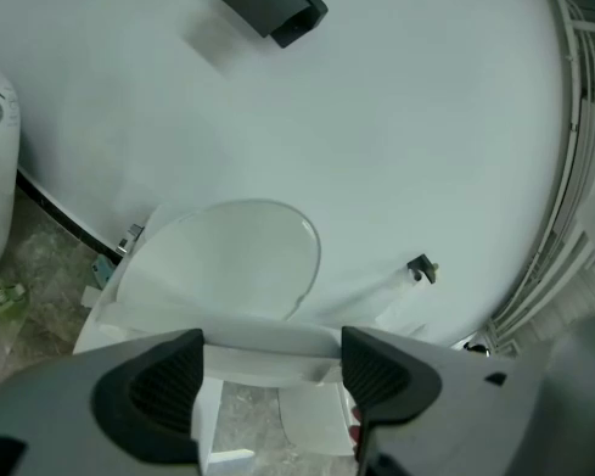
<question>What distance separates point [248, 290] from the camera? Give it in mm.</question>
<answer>336 mm.</answer>
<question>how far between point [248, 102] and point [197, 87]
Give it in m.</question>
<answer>0.13 m.</answer>
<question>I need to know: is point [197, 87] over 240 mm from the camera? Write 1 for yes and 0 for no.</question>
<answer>1</answer>
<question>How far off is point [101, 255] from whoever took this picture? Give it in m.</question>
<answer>0.50 m.</answer>
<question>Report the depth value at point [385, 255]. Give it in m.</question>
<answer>0.78 m.</answer>
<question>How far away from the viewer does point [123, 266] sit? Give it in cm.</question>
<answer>25 cm.</answer>
